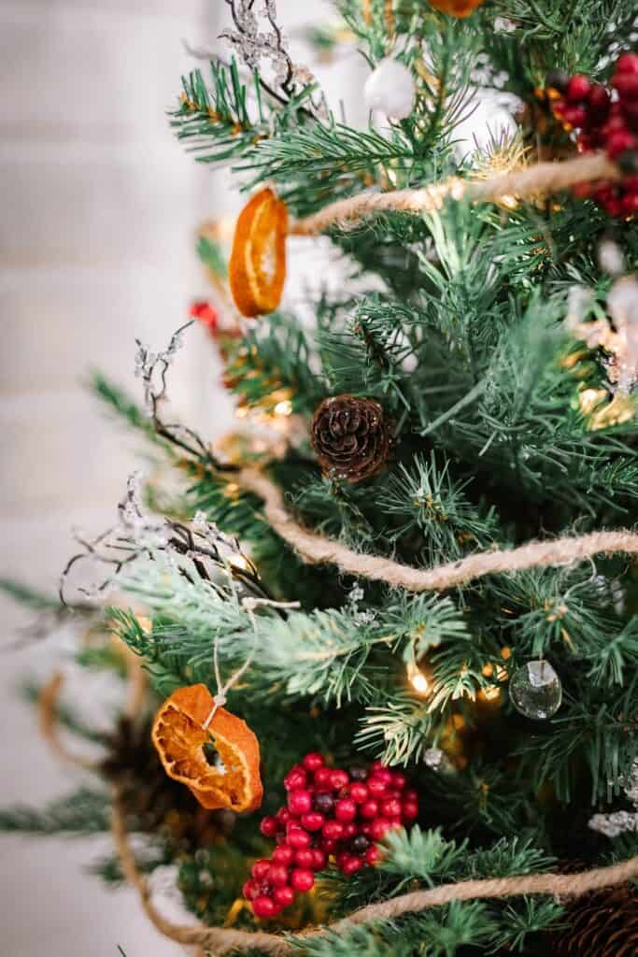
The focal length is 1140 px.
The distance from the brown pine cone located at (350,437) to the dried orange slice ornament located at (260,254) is 11.2 centimeters.
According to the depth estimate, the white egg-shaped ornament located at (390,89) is 54.3 centimeters from the camera.
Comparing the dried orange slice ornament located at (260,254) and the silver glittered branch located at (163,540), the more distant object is the dried orange slice ornament.
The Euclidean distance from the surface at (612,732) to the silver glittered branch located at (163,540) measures 24.7 centimeters.
